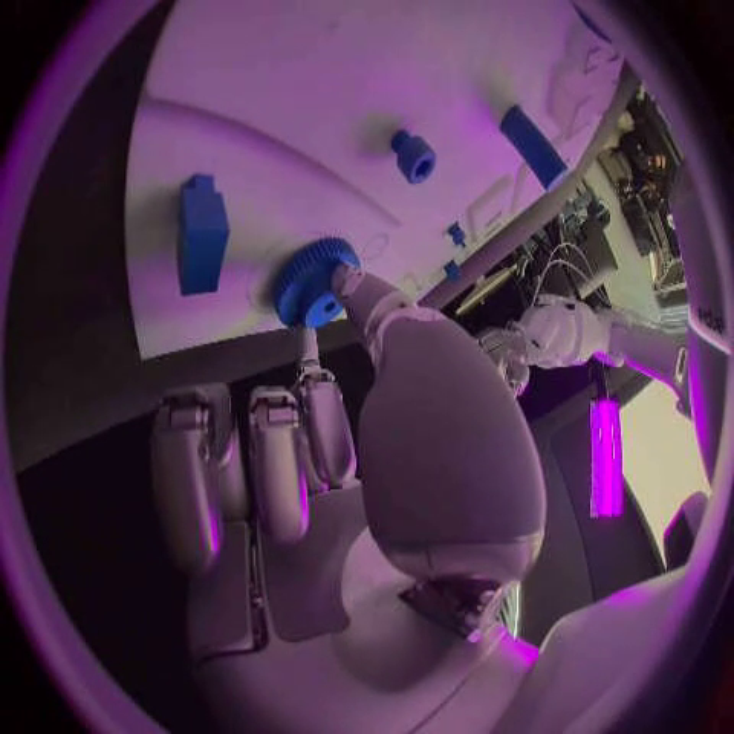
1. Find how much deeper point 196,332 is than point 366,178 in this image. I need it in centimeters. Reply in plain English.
2 cm more distance.
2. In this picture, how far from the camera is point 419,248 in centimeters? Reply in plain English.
Around 19 cm.
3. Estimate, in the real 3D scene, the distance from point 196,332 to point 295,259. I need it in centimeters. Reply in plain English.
Roughly 7 cm.
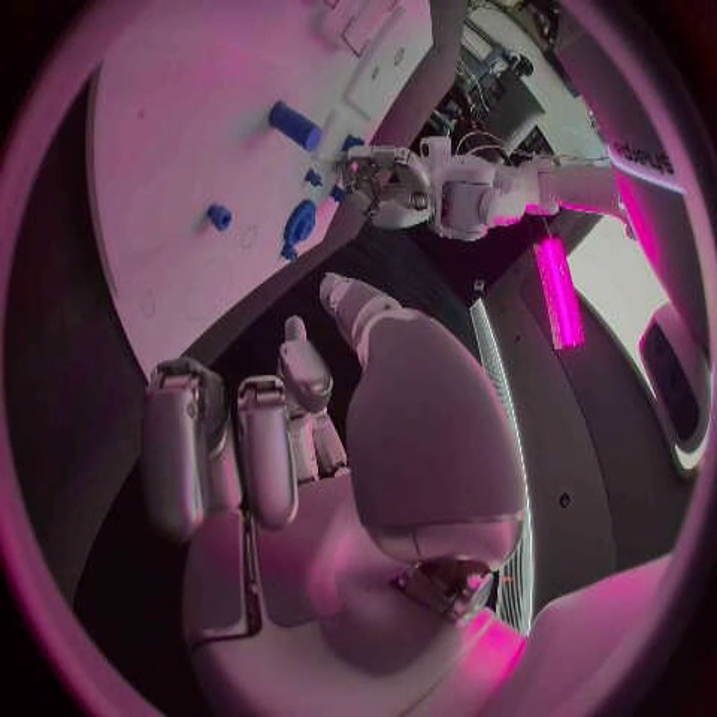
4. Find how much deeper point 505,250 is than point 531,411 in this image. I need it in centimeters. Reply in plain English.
87 cm more distance.
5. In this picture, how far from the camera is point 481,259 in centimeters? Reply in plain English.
Around 221 cm.
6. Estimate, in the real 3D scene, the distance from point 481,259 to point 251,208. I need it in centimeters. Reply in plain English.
Roughly 287 cm.
